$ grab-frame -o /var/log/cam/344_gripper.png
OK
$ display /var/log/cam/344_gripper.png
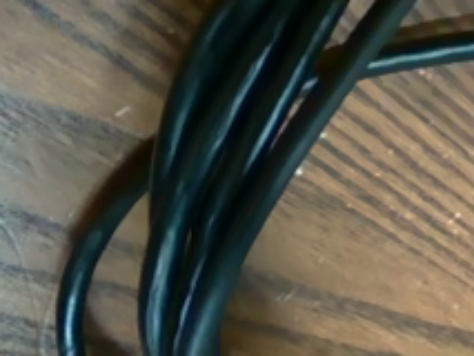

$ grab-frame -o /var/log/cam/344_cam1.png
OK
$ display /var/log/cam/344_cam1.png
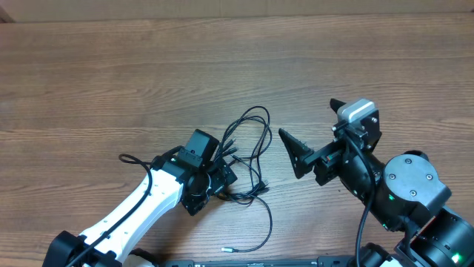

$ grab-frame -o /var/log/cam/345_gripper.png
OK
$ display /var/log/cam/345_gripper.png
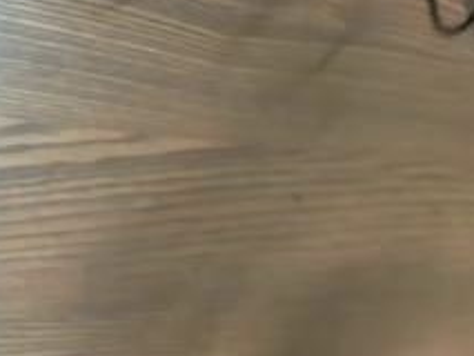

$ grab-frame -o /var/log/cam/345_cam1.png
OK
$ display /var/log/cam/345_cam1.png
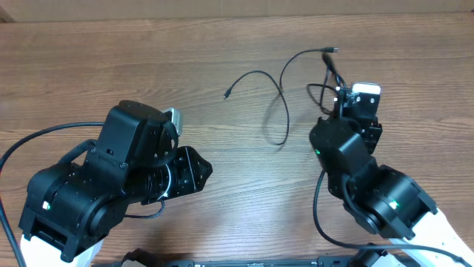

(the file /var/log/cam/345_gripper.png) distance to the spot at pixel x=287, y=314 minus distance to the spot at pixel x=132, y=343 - 8.3 cm
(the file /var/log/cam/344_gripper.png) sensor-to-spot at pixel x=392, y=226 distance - 13.8 cm
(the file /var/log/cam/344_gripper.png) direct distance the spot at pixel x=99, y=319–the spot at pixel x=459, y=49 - 7.5 cm
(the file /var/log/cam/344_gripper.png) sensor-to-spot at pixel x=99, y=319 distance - 12.7 cm
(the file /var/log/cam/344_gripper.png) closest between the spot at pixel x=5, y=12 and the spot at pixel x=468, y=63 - The spot at pixel x=5, y=12
